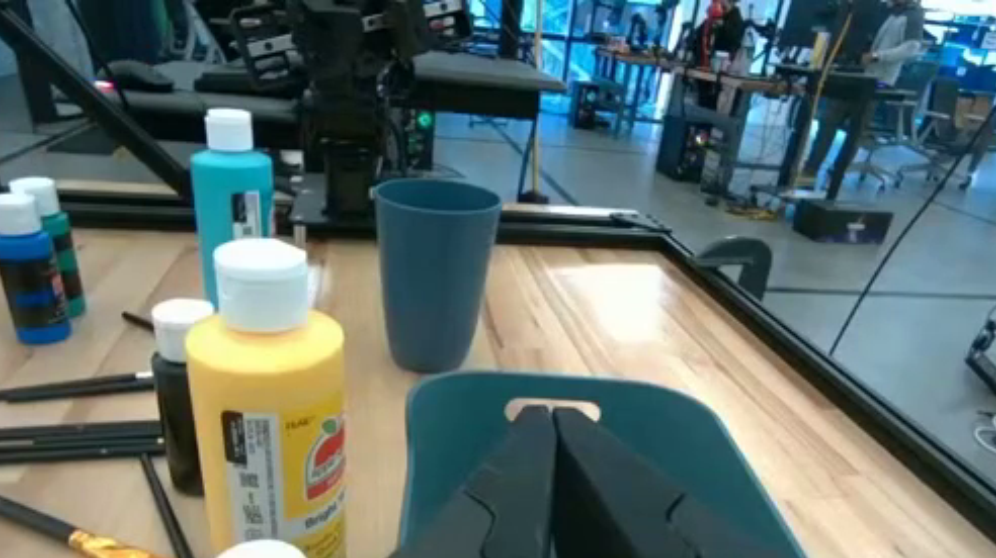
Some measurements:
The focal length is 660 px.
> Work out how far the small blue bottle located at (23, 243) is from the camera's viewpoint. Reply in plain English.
0.424m, roughly.
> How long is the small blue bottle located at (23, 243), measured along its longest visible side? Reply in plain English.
Approximately 0.101m.
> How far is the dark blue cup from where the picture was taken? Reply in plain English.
Roughly 0.403m from the viewpoint.
